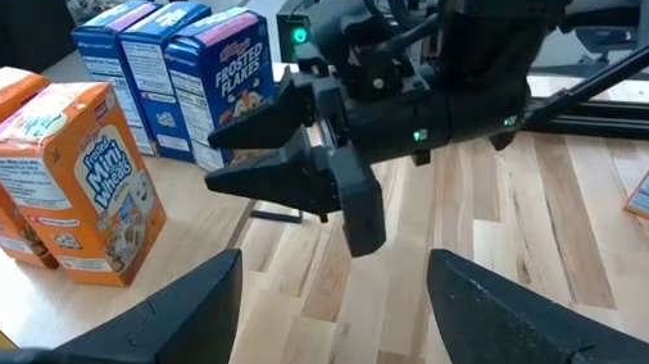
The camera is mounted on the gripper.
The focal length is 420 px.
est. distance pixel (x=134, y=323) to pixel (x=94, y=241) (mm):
214
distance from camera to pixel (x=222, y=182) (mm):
256
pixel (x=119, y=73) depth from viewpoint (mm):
334
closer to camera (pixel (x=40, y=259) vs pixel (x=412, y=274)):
pixel (x=40, y=259)
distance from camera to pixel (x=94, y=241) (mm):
246
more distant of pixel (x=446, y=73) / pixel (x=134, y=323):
pixel (x=446, y=73)
